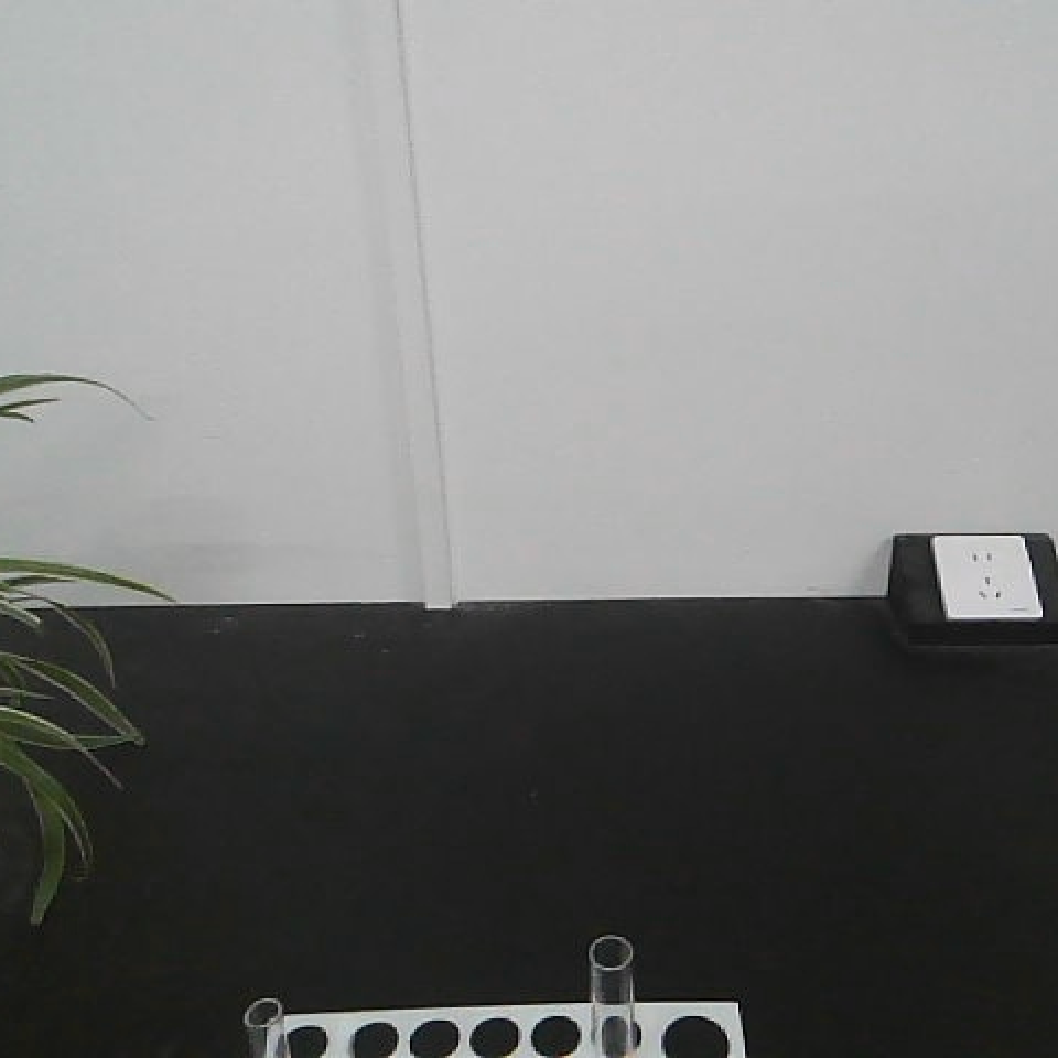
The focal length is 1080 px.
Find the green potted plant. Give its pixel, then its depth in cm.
(36, 717), 65.8 cm
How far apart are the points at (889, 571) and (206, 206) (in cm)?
68.7
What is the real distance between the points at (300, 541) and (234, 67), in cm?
41.2
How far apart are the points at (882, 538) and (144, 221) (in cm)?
70.5
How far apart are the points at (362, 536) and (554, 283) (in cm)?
30.3
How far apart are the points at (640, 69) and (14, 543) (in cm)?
71.8
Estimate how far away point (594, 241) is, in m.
0.911
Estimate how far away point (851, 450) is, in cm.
99.4
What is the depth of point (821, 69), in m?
0.859
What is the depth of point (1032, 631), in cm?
97.3
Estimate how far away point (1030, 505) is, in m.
1.026
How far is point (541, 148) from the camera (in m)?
0.880
